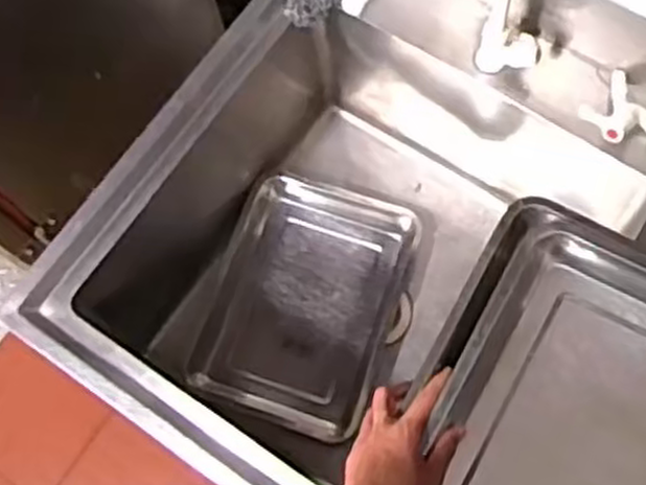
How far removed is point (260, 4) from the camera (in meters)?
1.070

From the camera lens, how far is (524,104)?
3.424 feet

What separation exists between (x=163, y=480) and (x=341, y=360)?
540 millimetres

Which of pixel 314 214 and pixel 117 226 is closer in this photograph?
pixel 117 226

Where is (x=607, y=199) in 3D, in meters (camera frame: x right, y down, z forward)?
(0.408, -0.062, 1.167)

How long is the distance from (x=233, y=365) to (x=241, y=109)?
36.3 centimetres

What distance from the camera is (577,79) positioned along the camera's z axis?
3.326 feet

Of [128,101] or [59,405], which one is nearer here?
[128,101]

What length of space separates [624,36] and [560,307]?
36.6 centimetres

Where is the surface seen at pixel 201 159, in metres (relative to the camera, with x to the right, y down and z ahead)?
(-0.160, -0.110, 1.100)

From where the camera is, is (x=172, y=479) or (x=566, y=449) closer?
(x=566, y=449)

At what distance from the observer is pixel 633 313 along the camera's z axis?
80.9 centimetres

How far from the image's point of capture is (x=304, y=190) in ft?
4.158

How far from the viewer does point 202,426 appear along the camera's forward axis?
0.949 meters

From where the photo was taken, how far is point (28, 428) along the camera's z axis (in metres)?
1.671

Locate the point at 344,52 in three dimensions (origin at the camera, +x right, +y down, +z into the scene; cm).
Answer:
(3.0, -26.4, 115.2)

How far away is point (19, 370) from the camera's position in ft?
5.566

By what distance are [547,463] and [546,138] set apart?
558 mm

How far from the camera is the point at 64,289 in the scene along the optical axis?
0.953 m

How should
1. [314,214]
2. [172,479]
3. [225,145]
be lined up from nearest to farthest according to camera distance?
1. [225,145]
2. [314,214]
3. [172,479]

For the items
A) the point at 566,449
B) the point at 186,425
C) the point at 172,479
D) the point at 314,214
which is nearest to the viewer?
the point at 566,449

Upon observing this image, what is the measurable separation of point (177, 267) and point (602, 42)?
635mm

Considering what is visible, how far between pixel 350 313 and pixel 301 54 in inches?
14.88
